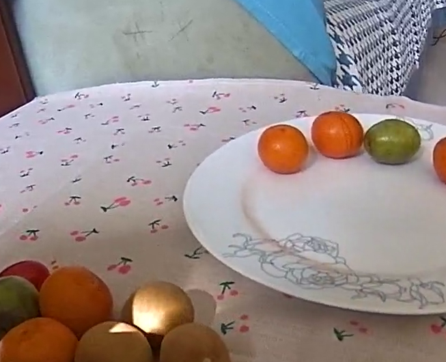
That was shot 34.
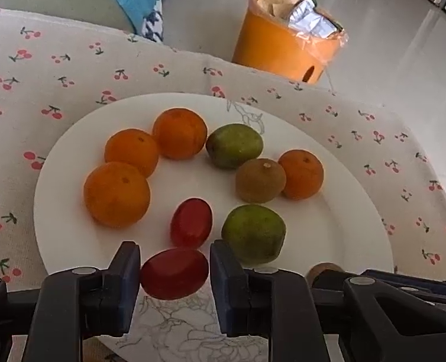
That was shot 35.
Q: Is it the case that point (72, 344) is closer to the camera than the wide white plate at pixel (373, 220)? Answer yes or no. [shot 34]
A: Yes
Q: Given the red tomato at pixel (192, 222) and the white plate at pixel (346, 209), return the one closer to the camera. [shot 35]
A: The red tomato is the nearer one.
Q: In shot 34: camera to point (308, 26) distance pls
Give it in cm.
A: Close to 42.4 centimetres.
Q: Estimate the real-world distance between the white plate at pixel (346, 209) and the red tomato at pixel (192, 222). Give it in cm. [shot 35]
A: The distance is about 11.0 centimetres.
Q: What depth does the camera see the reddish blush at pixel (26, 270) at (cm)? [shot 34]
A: 22.2 centimetres, roughly.
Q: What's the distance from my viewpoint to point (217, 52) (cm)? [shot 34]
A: I'd estimate 45.8 centimetres.
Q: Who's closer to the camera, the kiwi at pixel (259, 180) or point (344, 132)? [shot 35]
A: I'd say the kiwi at pixel (259, 180).
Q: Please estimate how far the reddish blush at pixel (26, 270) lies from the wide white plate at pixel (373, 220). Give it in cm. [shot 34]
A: That's roughly 17.4 centimetres.
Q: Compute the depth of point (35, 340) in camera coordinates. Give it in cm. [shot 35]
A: Around 7.0 centimetres.
